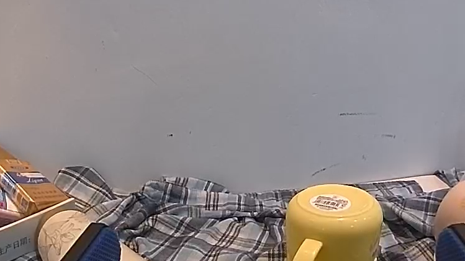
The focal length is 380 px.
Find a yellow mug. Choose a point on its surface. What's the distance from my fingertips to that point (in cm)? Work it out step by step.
Where the fingertips would meet: pixel (276, 214), depth ~ 13.1 cm
Yellow mug: pixel (332, 221), depth ~ 28.4 cm
Forward = object depth - fingertip depth = 28.4 - 13.1 = 15.3 cm
Right of the fingertips ~ 4.2 cm
Down from the fingertips ~ 4.7 cm
Distance = sqrt(forward**2 + right**2 + down**2) = sqrt(15.3**2 + 4.2**2 + 4.7**2) = 16.5 cm
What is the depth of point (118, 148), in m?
0.482
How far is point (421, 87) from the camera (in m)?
0.572
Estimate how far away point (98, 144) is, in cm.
47.4
